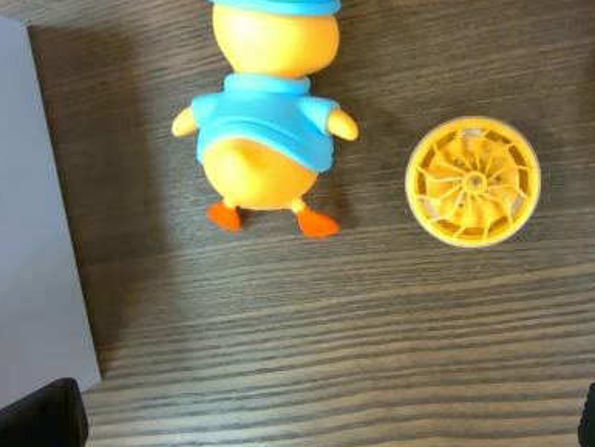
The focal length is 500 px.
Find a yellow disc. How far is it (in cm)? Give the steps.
Pixel: (473, 170)
Edge pixels: (405, 182), (540, 182)
Apparent size = 540 - 405 = 135 px
Physical size ≈ 5.2 cm
Distance = focal length * physical size / apparent size = 500 * 5.2 / 135 = 19.3 cm
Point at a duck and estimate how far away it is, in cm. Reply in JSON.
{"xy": [271, 127], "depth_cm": 19.1}
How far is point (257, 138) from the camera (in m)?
0.19
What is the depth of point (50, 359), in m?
0.23
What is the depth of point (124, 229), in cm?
25.6
